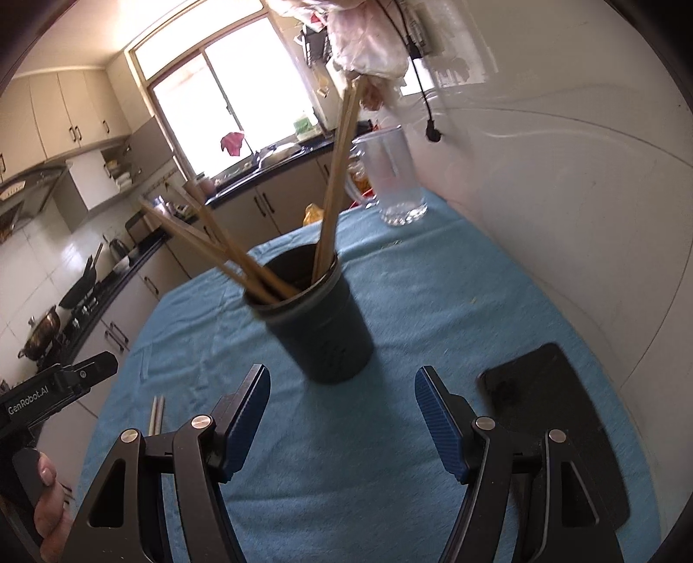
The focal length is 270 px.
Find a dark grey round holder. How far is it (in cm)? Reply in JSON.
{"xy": [321, 327], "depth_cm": 18.7}
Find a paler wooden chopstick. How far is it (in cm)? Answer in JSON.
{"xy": [354, 88], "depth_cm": 12.9}
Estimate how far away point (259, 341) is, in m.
0.314
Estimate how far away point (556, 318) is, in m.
0.178
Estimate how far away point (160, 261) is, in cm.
135.1
